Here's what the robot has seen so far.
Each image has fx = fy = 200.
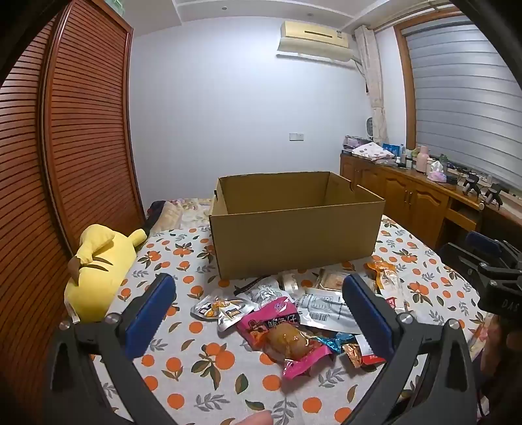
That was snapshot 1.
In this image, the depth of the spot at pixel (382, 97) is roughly 65.2 in.
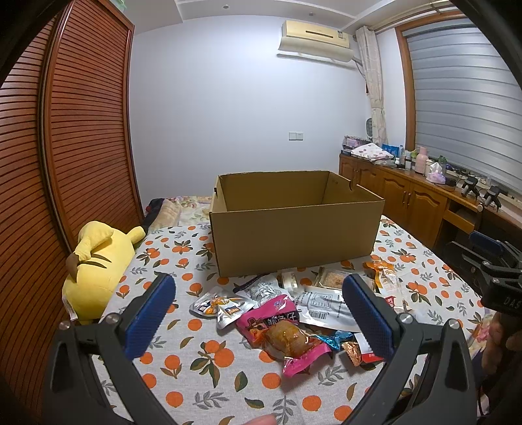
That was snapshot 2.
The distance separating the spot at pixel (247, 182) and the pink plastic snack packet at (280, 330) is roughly 14.8 in.
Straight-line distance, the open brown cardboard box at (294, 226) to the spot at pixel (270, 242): 1.7 in.
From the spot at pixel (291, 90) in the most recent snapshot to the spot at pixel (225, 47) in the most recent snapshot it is 35.8 in.
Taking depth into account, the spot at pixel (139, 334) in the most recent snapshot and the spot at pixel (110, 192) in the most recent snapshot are 42.7 in apart.
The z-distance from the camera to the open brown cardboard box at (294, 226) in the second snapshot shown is 11.9 in.
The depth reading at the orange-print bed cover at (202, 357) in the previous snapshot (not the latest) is 7.7 in.
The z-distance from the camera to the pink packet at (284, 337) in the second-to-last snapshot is 7.6 in.
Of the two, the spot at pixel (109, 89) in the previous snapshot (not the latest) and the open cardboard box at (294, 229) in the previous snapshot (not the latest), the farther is the spot at pixel (109, 89) in the previous snapshot (not the latest).
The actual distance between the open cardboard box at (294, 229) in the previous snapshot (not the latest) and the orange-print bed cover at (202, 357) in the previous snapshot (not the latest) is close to 8.8 in.
